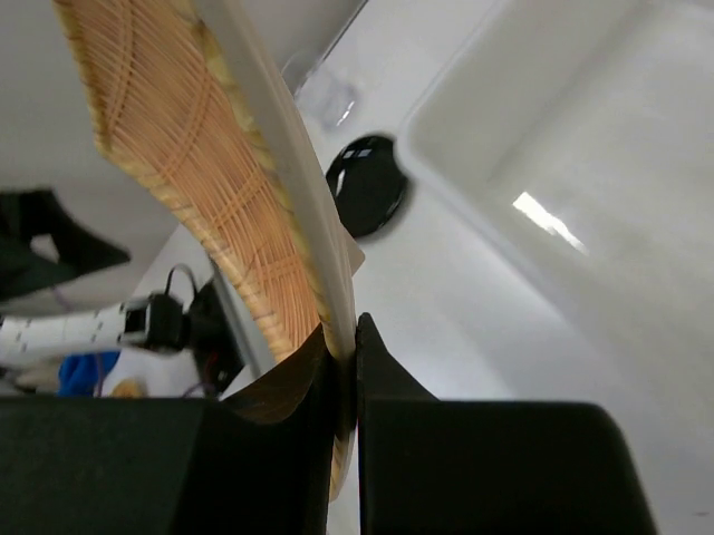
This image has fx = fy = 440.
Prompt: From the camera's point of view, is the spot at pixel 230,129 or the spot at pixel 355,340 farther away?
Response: The spot at pixel 230,129 is farther.

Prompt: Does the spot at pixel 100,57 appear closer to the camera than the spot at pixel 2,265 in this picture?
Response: Yes.

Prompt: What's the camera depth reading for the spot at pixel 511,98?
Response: That's 0.439 m.

